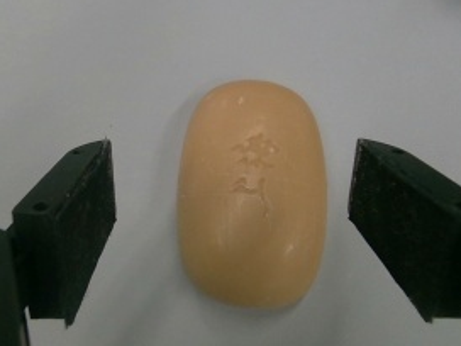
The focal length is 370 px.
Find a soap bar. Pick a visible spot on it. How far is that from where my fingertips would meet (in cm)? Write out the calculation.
Where the fingertips would meet: at (226, 167), depth ≈ 11.4 cm
Soap bar: at (251, 194), depth ≈ 13.3 cm
Ahead = object depth − fingertip depth = 13.3 − 11.4 = 1.9 cm
Right of the fingertips ≈ 1.1 cm
Down from the fingertips ≈ 1.1 cm
Total distance = √(ahead² + right² + down²) = √(1.9² + 1.1² + 1.1²) = 2.5 cm
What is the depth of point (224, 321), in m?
0.141
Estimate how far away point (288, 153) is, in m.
0.139
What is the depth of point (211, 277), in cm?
13.0
